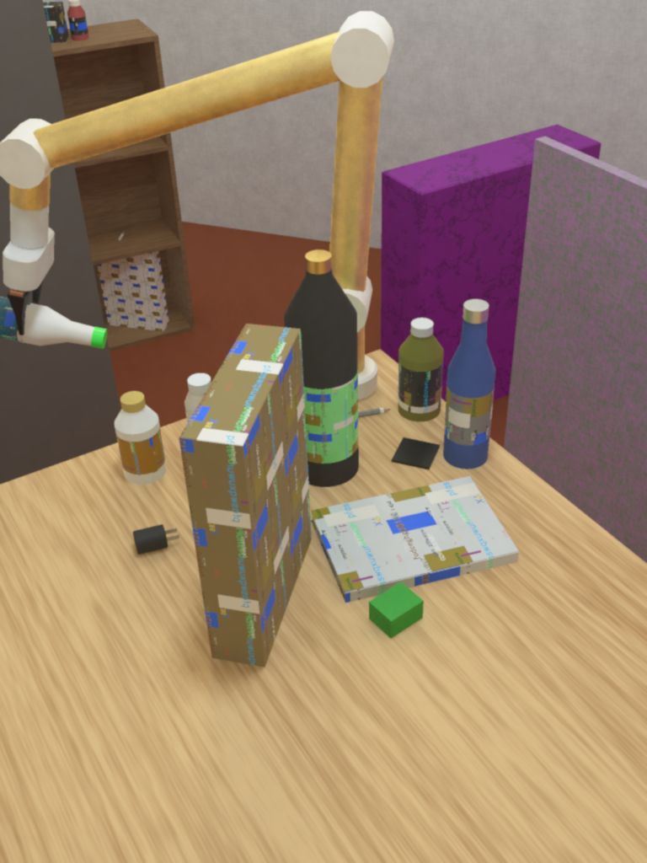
> Given 250 cm, is the block at pixel [396, 609] nearer the camera than that?
1: Yes
2: No
1
> Given 70 cm, is the bottle at pixel [328, 372] nearer the camera than that?
1: Yes
2: No
2
> Given 45 cm, is the box at pixel [249, 490] nearer the camera than that?
1: Yes
2: No
2
> Given 56 cm, is the surface at [348, 367] nearer the camera than that?
1: No
2: Yes
1
> Given 100 cm, is the surface at [407, 210] nearer the camera than that?
1: Yes
2: No
2
